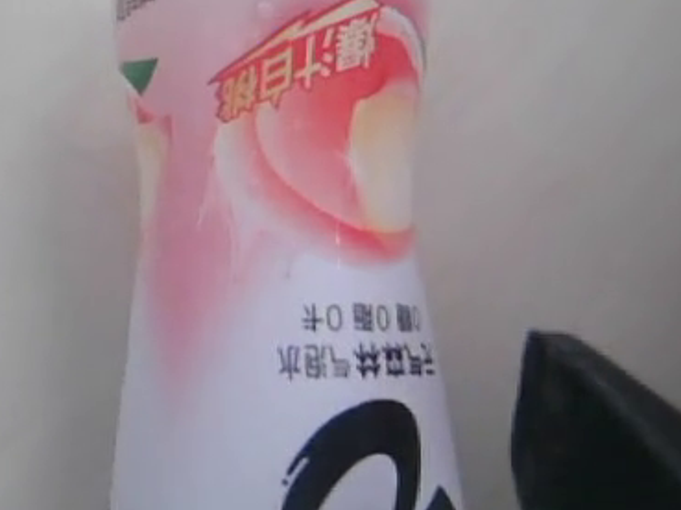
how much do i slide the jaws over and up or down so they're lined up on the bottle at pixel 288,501 Right 1 centimetre and down 3 centimetres
